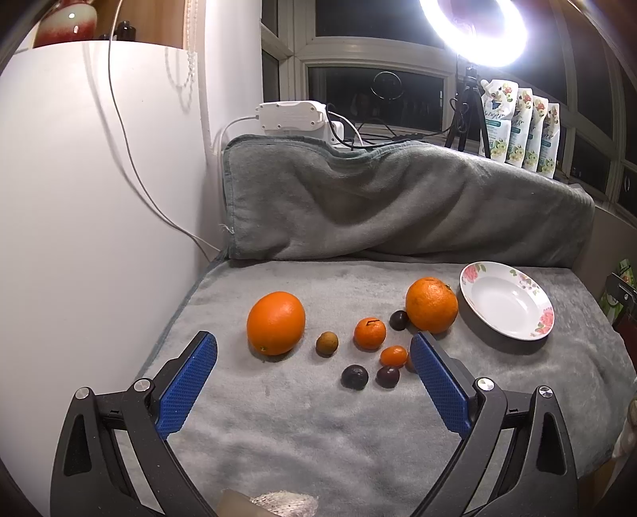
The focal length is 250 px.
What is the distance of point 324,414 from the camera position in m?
0.199

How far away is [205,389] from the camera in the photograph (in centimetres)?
21.6

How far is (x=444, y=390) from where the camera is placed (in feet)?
0.233

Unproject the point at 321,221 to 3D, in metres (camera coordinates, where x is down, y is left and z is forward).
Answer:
(-0.069, -0.012, 0.394)

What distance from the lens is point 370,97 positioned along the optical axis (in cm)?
92.5

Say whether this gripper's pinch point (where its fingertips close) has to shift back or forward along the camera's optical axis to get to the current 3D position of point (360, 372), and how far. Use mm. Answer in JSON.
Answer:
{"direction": "forward", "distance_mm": 91}

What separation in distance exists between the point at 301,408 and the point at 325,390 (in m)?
0.030

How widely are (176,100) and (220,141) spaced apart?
5.06 inches

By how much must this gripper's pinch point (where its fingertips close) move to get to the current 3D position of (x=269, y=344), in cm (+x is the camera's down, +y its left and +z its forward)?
(4.8, 4.6, 10.9)

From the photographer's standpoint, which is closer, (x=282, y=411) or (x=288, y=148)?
(x=282, y=411)

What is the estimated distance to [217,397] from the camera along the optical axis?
0.209 meters

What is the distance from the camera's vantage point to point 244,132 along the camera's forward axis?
461mm

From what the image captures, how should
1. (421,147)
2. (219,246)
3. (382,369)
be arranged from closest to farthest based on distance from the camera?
(382,369), (421,147), (219,246)

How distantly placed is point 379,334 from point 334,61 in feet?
3.571

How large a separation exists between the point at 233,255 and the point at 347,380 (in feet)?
0.857

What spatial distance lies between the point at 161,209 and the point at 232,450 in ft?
0.986

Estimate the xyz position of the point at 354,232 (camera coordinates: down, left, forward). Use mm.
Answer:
(-52, -65, 386)

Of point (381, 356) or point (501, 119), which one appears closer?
point (381, 356)

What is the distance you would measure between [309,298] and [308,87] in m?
1.016

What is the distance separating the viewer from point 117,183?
0.641 ft

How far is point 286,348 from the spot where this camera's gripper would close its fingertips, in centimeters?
13.3

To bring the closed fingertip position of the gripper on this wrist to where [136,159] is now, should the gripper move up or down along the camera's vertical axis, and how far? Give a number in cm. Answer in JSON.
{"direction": "up", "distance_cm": 16.1}

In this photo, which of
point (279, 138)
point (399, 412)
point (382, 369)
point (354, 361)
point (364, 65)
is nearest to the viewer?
point (399, 412)

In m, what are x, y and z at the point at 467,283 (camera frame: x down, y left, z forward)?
(0.029, -0.230, 0.316)

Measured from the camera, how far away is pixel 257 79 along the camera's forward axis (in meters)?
0.498

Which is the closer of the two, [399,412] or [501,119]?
[399,412]

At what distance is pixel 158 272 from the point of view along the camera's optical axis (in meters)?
0.284
